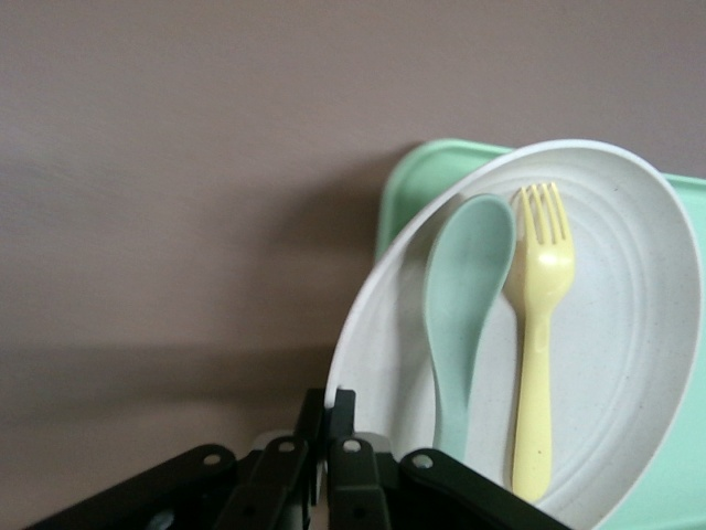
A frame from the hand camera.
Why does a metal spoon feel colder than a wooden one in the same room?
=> Metal conducts heat away from your hand faster than wood does.
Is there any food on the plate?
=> No, there is no food on the plate.
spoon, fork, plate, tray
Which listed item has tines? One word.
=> Fork
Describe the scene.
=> A white plate holding a pale green spoon and a yellow fork rests on a mint green tray. The tray sits on a plain brownish surface. A black gripper reaches in from the bottom edge.
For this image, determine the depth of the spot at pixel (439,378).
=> 17.0 centimetres.
